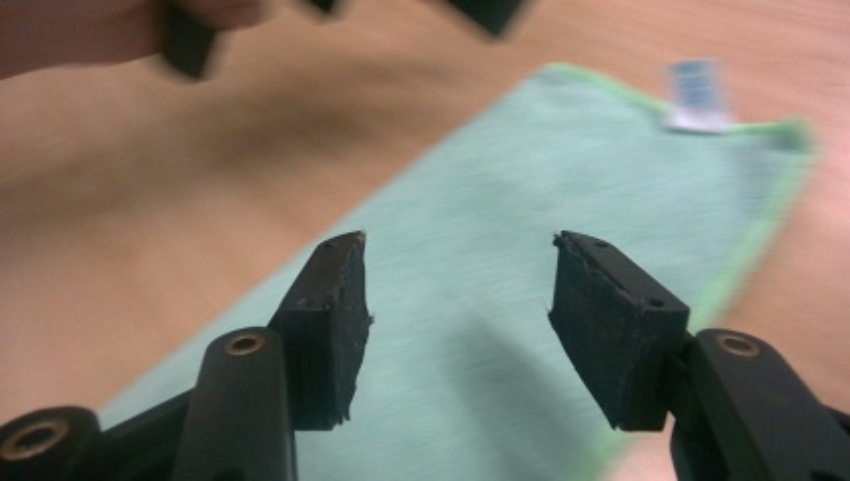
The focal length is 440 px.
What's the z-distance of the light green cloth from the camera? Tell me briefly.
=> The light green cloth is at a depth of 14.2cm.
